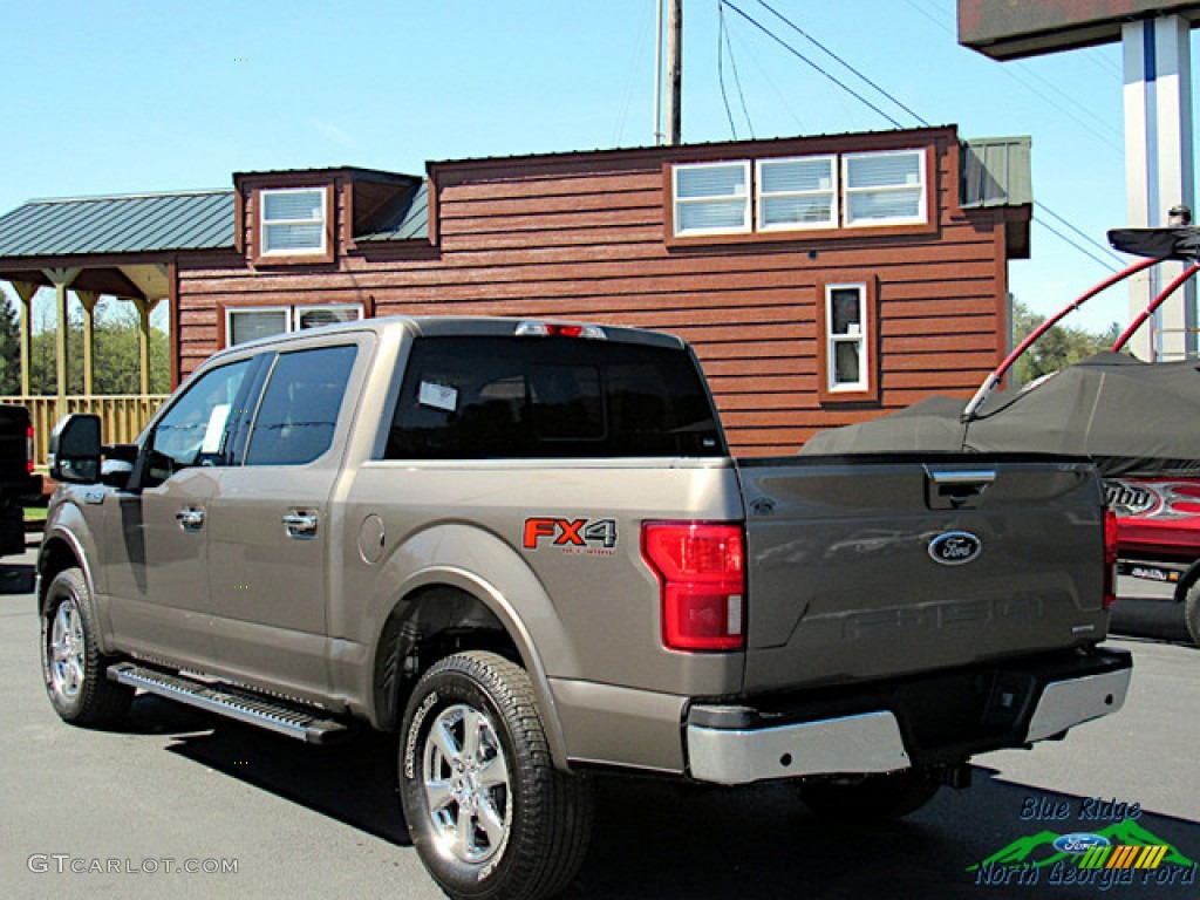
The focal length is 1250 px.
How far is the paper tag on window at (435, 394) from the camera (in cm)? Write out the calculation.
Endpoints: (418, 392), (458, 401)
True size ≈ 16.1 cm
Apparent size = √((458 − 418)² + (401 − 392)²) = 41 px
Depth = focal length × true size / apparent size = 1250 × 16.1 / 41 = 490.9 cm
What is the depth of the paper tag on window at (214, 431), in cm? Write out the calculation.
Endpoints: (222, 403), (209, 453)
True size ≈ 23.7 cm
Apparent size = √((222 − 209)² + (453 − 403)²) = 52 px
Depth = focal length × true size / apparent size = 1250 × 23.7 / 52 = 569.7 cm
